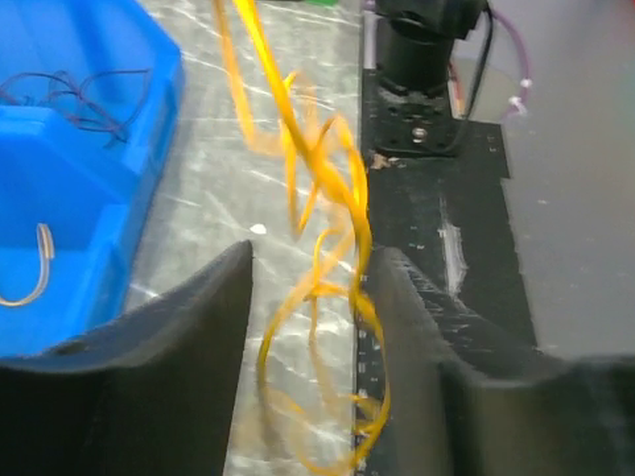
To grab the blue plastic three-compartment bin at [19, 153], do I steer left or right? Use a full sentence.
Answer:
From the hand's current position, the blue plastic three-compartment bin at [19, 153] is to the left.
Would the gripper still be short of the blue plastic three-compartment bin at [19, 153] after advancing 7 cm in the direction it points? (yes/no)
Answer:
Yes
